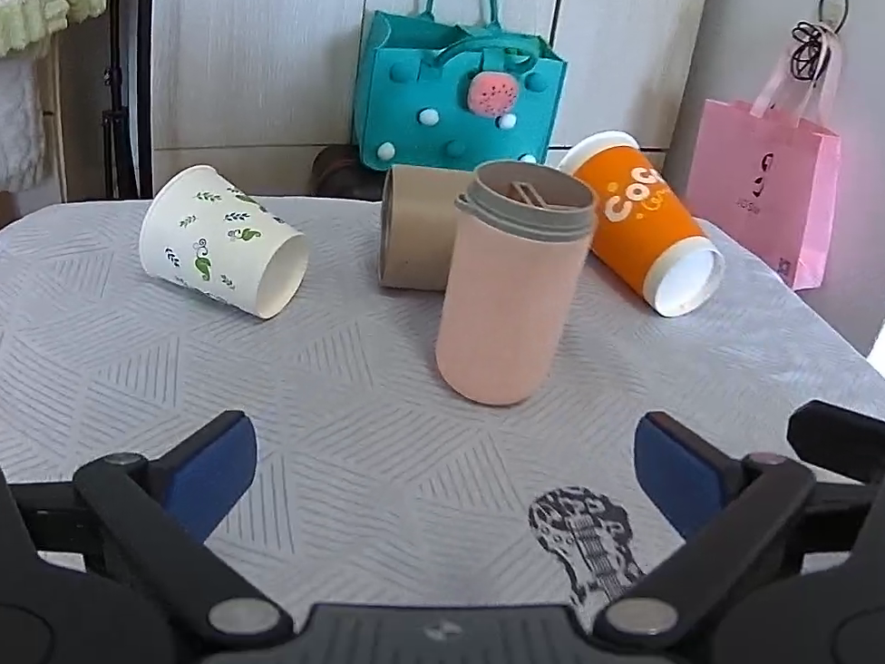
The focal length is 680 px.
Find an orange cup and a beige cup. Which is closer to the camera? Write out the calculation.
Orange cup: at (648, 234), depth ≈ 43.8 cm
Beige cup: at (417, 239), depth ≈ 38.7 cm
Comparison: 38.7 < 43.8
Closer: beige cup
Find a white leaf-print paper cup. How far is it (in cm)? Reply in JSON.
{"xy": [222, 257], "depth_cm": 34.8}
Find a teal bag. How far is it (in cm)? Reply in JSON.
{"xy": [462, 93], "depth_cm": 93.4}
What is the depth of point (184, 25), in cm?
93.5
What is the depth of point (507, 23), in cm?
111.6
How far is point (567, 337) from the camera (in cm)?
39.9
